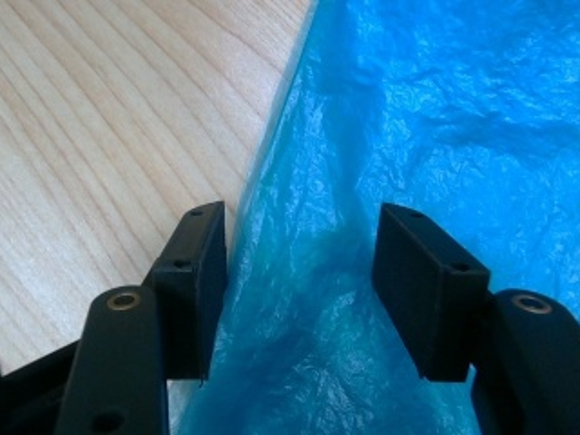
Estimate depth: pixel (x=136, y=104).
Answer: 11.9 cm
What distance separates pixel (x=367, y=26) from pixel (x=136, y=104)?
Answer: 8.0 cm
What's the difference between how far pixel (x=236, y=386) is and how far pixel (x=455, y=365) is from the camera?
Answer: 2.5 cm
